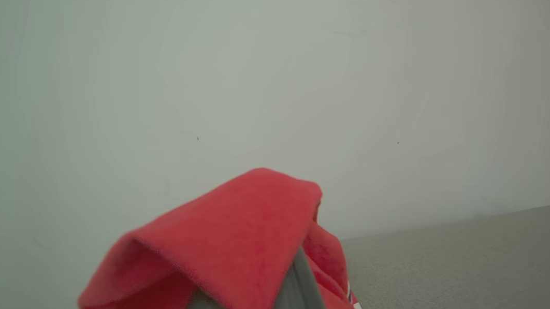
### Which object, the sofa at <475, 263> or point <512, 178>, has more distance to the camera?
point <512, 178>

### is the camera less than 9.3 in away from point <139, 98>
No

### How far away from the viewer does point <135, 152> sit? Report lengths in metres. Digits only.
0.581

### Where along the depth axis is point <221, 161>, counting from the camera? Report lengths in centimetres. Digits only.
62.8

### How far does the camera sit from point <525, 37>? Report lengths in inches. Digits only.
29.0

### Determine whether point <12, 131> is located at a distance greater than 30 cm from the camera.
Yes

